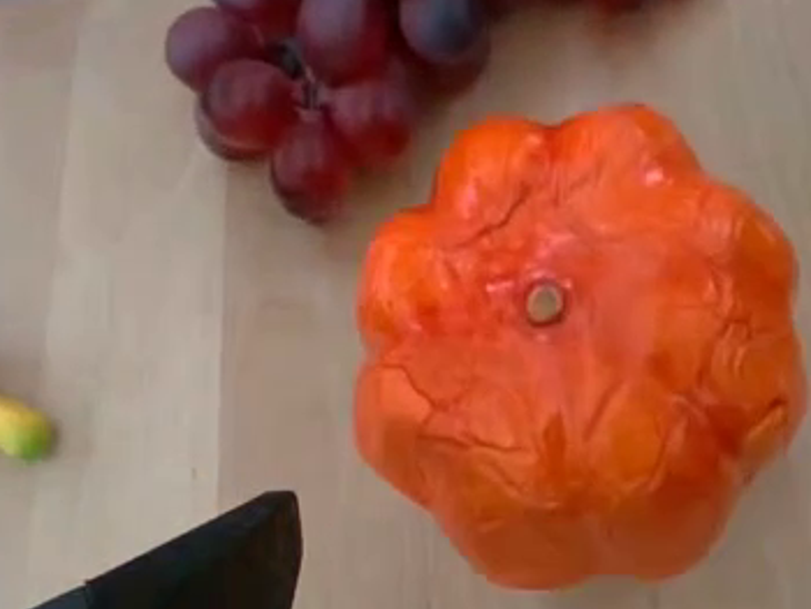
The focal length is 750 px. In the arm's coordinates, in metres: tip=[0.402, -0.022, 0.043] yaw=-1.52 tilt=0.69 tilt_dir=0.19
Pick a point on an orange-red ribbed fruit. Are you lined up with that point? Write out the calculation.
Orange-red ribbed fruit: at (575, 339)
Where the gripper would land if lowered vertically: (561, 536)
Error right in the picture ≈ 0.003 m
Error up in the picture ≈ 0.026 m
Picture right, in the arm's axes = (cos(yaw), sin(yaw)) = (cos(-1.52), sin(-1.52)) = (0.051, -0.999)
Picture up, in the arm's axes = (-sin(yaw), cos(yaw)) = (0.999, 0.051)
Move = error right × picture right + error up × picture up = 0.003 × (0.051, -0.999) + 0.026 × (0.999, 0.051) = (0.026, -0.002) m
New position = tip + move = (0.402, -0.022) + (0.026, -0.002) = (0.428, -0.024) m
Distance to move = √(0.026² + (-0.002)²) = 0.026 m
Lined up (within 0.02 m)? 0.026 ≥ 0.02, so no
